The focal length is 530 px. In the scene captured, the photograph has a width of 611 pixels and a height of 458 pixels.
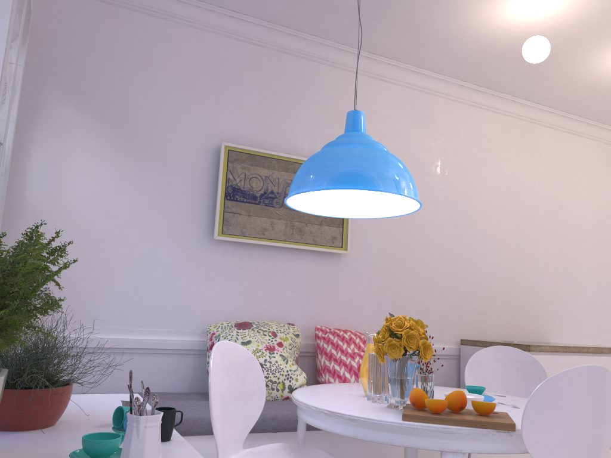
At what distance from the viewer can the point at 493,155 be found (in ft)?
14.8

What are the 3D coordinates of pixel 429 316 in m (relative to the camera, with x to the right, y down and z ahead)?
(0.94, 0.67, 4.00)

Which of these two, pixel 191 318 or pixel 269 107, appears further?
pixel 269 107

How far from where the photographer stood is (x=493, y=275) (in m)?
4.33

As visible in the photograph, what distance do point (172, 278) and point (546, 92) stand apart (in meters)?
3.46

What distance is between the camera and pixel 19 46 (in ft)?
8.24

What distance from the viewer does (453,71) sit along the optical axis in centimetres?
421

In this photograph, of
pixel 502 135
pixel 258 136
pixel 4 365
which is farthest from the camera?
pixel 502 135

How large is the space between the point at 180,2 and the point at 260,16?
528 millimetres

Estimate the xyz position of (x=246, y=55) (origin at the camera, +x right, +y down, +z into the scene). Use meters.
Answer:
(-0.40, -1.19, 3.61)

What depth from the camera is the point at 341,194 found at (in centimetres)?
245

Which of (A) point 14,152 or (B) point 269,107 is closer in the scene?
(A) point 14,152

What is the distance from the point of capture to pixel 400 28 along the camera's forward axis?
363 cm

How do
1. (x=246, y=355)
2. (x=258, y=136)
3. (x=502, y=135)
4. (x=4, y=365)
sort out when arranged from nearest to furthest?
(x=4, y=365), (x=246, y=355), (x=258, y=136), (x=502, y=135)

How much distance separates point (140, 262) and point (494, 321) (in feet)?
9.23

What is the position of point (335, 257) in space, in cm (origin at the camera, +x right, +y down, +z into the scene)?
(21, 20, 371)

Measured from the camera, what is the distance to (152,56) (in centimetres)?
332

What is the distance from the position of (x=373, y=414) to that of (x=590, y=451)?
0.67 metres

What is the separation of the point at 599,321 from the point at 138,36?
14.8 ft

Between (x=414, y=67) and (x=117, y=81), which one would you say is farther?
(x=414, y=67)

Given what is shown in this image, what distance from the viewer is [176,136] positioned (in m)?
3.32

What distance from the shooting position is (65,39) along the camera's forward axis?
10.2 ft

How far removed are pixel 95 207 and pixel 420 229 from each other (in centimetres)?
234
